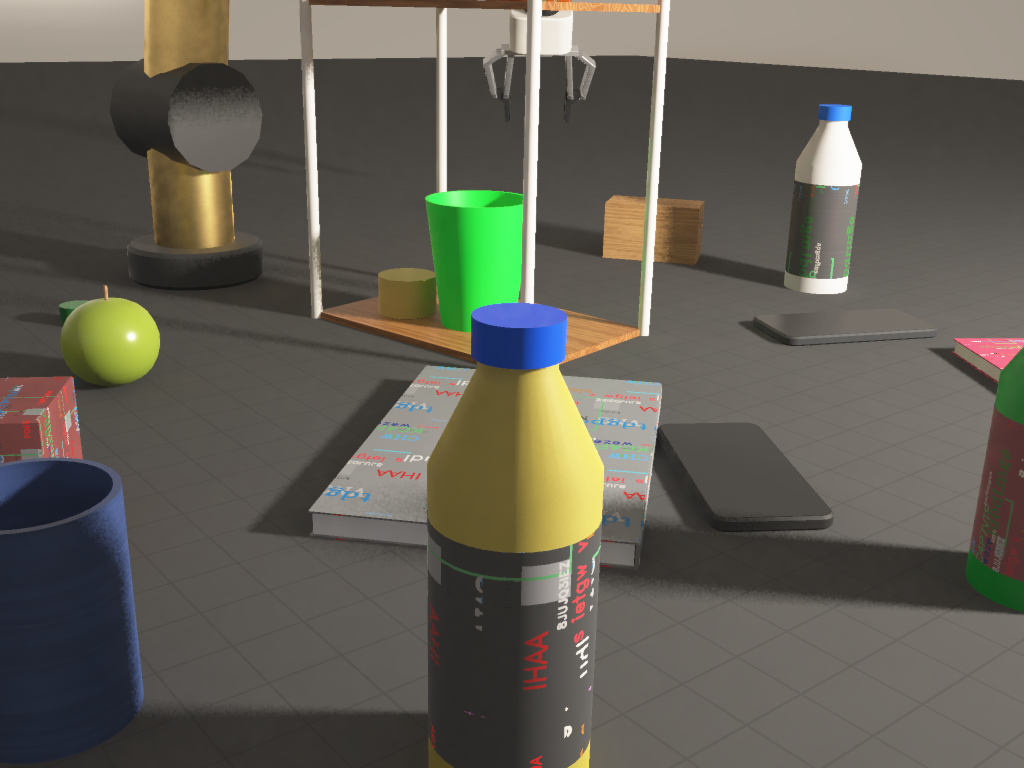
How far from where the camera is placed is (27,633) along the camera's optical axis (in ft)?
1.225

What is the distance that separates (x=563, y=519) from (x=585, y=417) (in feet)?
1.169

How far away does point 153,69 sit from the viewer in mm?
998

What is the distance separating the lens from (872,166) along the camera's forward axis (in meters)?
1.989

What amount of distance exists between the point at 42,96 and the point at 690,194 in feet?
7.126

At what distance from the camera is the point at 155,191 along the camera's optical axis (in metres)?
1.035

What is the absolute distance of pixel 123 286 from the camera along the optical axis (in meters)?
1.042

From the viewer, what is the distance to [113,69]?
14.090 feet

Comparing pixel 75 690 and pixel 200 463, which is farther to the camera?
pixel 200 463

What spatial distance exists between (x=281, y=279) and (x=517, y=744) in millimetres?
790

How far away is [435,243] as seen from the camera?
88.5 centimetres

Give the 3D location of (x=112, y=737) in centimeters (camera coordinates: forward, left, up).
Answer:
(40.4, 14.8, -13.1)

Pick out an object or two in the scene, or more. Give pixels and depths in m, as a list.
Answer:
- cylinder (407, 293): 0.924 m

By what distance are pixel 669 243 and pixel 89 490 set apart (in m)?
0.855

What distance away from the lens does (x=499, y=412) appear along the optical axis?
33.4cm

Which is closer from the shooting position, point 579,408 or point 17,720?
point 17,720

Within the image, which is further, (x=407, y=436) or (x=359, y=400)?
(x=359, y=400)

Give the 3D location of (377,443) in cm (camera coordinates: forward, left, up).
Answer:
(64.3, 7.9, -3.5)
